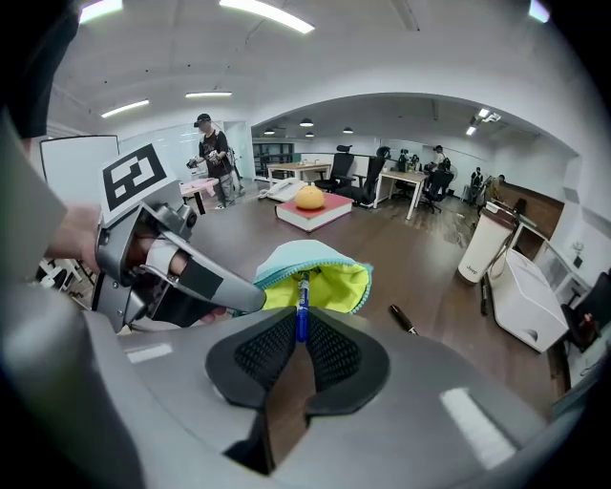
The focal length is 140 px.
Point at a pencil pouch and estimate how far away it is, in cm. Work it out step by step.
Location: (340, 283)
Edge pixels: (257, 273), (372, 278)
Apparent span = sqrt((372 - 257)^2 + (278 - 273)^2) = 115 px
Actual span: about 11.4 cm
Distance from the camera = focal length * actual span / apparent span = 140 * 11.4 / 115 = 13.9 cm
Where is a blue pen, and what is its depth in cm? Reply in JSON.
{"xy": [304, 284], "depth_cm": 12.9}
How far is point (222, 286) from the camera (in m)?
0.102
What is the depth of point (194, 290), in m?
0.088
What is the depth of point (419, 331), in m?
0.169
